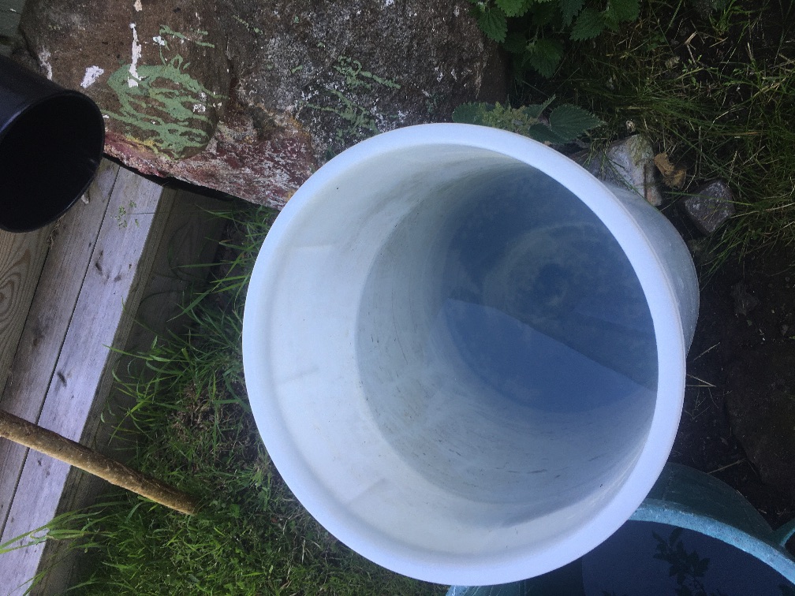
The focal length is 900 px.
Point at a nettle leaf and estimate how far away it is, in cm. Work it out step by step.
Position in the image: (572, 121)
Edge pixels: (550, 121), (603, 122)
Apparent span = √((603 - 550)² + (122 - 121)²) = 53 px
Real span ≈ 7.2 cm
Depth = focal length × real span / apparent span = 900 × 7.2 / 53 = 122.3 cm
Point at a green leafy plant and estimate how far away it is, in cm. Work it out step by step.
Position in the image: (530, 119)
Edge pixels: (453, 113), (600, 124)
Apparent span = √((600 - 453)² + (124 - 113)²) = 147 px
Real span ≈ 19.6 cm
Depth = focal length × real span / apparent span = 900 × 19.6 / 147 = 120.0 cm
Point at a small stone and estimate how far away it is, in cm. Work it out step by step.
Position in the image: (627, 167)
Edge pixels: (573, 156), (662, 193)
Apparent span = √((662 - 573)² + (193 - 156)²) = 96 px
Real span ≈ 14.2 cm
Depth = focal length × real span / apparent span = 900 × 14.2 / 96 = 133.1 cm
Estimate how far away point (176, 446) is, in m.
1.541
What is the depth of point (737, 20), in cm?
129.7
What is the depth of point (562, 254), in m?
1.232
